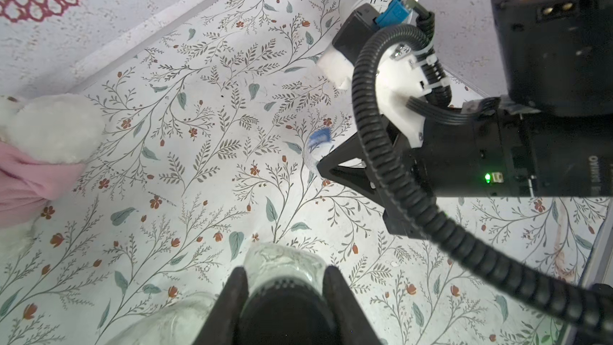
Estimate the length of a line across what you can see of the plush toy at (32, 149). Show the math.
True size: about 17.3 cm
Opposite edges: (32, 99), (32, 238)
Size in the image = 238 - 99 = 139 px
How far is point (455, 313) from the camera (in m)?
0.294
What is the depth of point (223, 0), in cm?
47.7
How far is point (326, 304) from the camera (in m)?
0.078
